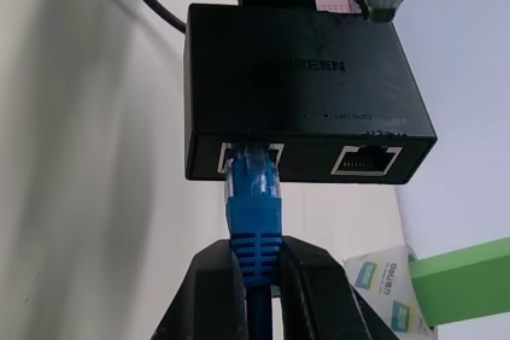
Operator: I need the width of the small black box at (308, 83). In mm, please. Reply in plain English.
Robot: The breadth of the small black box at (308, 83) is about 63 millimetres.
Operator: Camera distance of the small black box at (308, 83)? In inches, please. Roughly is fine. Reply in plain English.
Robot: Along the camera's viewing axis, the small black box at (308, 83) is 5 inches out.
